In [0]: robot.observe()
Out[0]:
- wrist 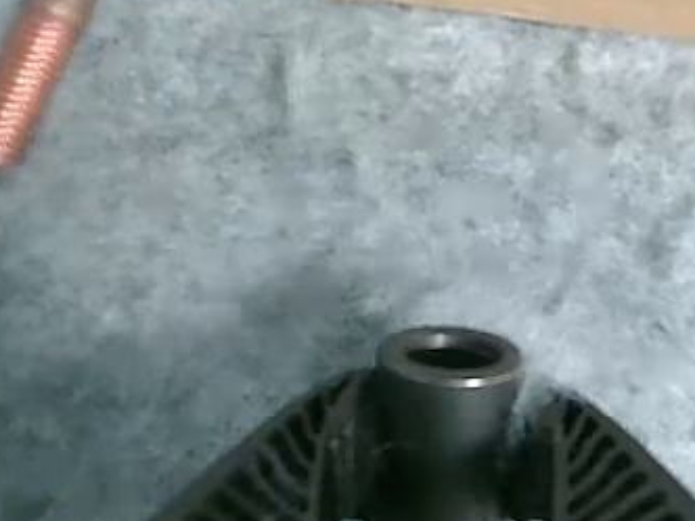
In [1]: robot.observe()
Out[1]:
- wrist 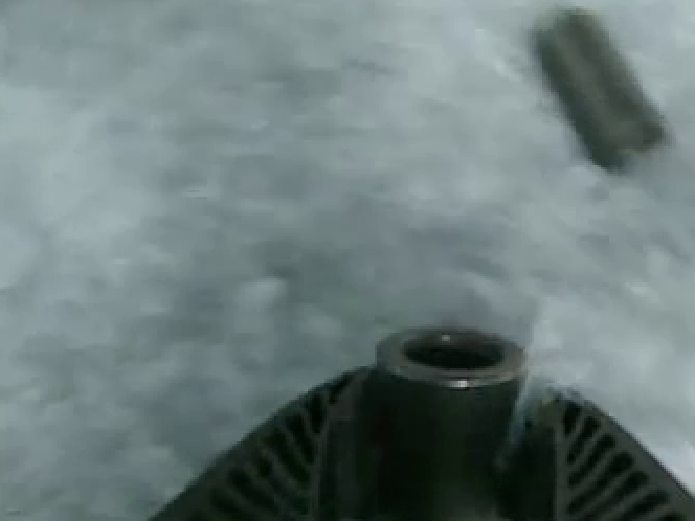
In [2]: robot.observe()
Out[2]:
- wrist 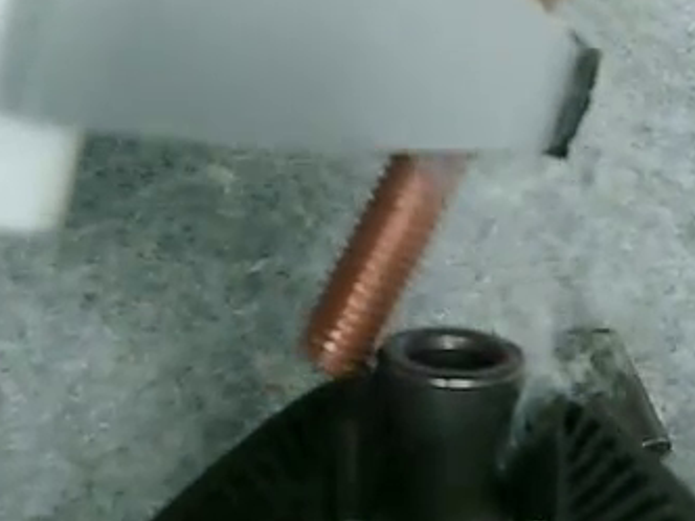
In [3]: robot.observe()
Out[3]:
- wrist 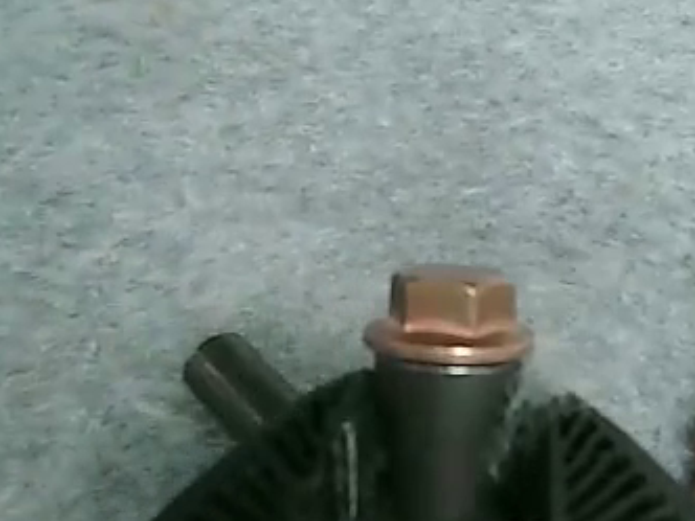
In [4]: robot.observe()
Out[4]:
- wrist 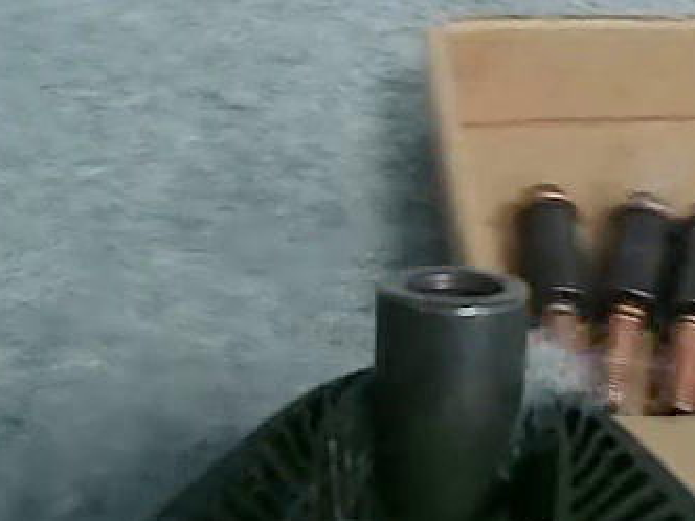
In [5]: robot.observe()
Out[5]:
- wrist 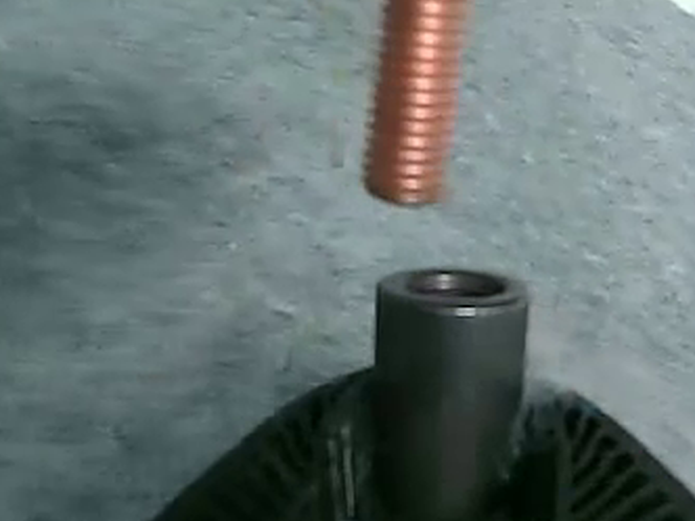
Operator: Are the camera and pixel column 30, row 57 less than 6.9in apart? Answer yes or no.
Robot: no
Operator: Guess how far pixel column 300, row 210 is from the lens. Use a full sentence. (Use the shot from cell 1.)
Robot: Pixel column 300, row 210 lies at roughly 8.1in from the camera.
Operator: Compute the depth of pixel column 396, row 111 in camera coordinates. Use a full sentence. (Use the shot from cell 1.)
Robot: Pixel column 396, row 111 sits 8.5in from the camera.
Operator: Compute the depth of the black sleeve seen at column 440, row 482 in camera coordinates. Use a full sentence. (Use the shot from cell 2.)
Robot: The distance between the camera and the black sleeve seen at column 440, row 482 comes out to 4.4in.
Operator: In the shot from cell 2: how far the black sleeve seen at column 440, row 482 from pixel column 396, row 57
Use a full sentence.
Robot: Going straight from the black sleeve seen at column 440, row 482 to pixel column 396, row 57 covers 2.2in.
